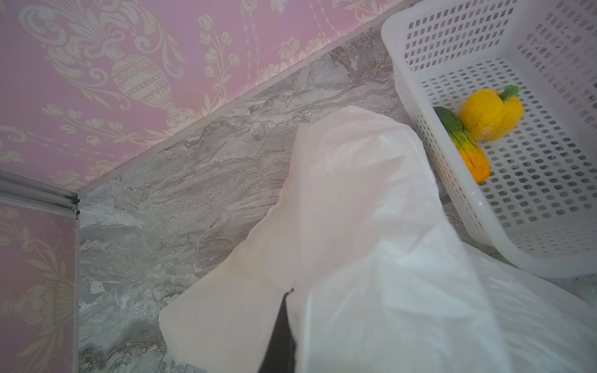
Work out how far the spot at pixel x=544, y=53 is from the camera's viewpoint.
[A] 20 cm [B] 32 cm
[B]
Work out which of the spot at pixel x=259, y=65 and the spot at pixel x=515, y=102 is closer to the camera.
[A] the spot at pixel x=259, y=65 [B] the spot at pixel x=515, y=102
[B]
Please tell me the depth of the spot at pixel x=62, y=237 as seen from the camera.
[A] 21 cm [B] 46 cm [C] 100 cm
[B]
